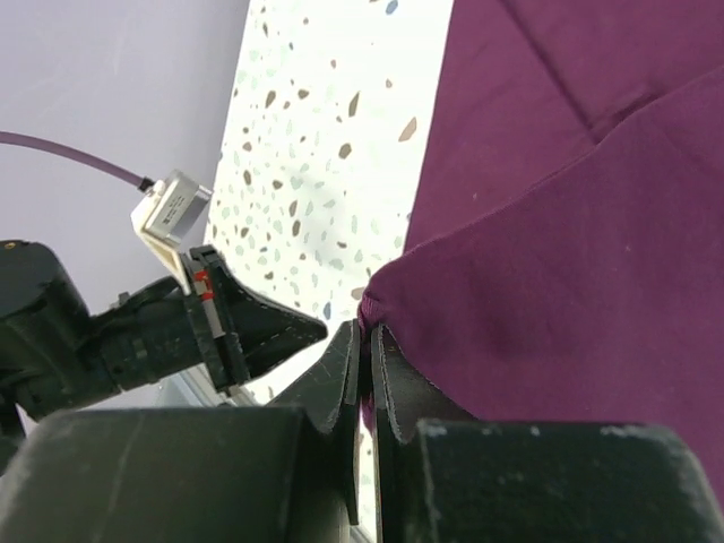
the point at x=457, y=387 vs the point at x=278, y=385 nearer:
the point at x=457, y=387
sensor-to-point at x=367, y=232 distance:
0.443 m
the point at x=542, y=123 camera depth:
0.317 m
the point at x=120, y=365 depth estimate:
0.280 m
the point at x=406, y=411 distance from the point at x=457, y=387:
0.116 m
the point at x=682, y=347 distance to camera:
0.225 m
the point at x=406, y=411 distance from viewpoint:
0.076 m
